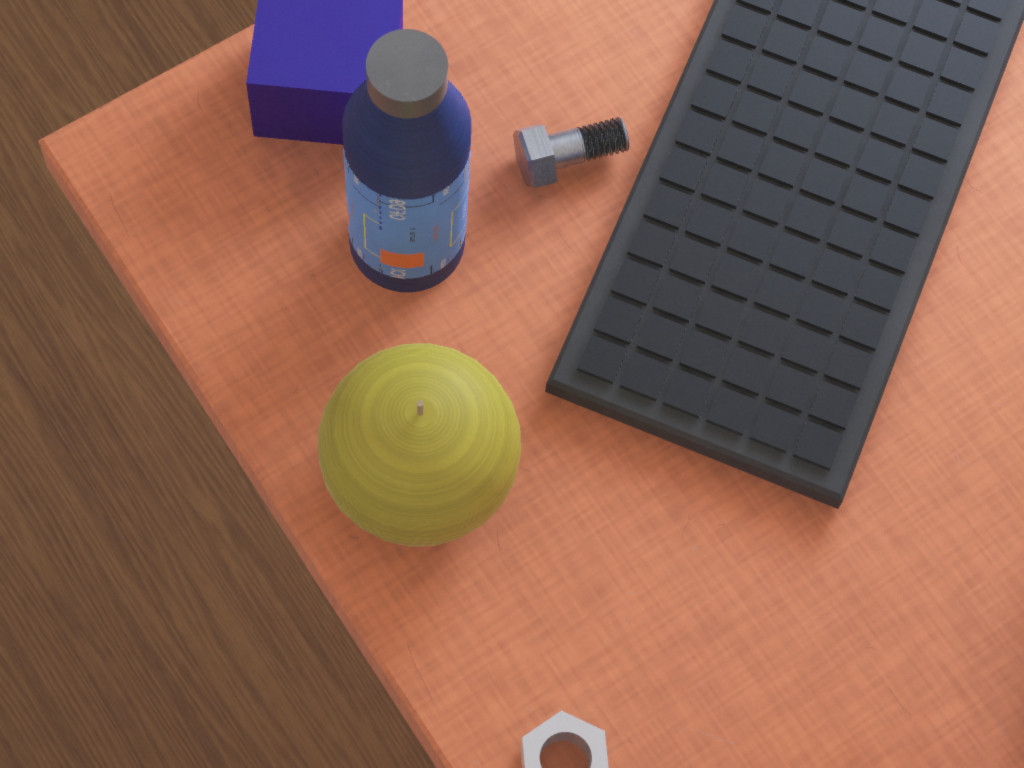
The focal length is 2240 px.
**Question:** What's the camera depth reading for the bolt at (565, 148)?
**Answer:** 37.4 in.

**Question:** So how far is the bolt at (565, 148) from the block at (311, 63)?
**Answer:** 4.5 in.

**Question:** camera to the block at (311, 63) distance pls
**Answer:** 36.6 in.

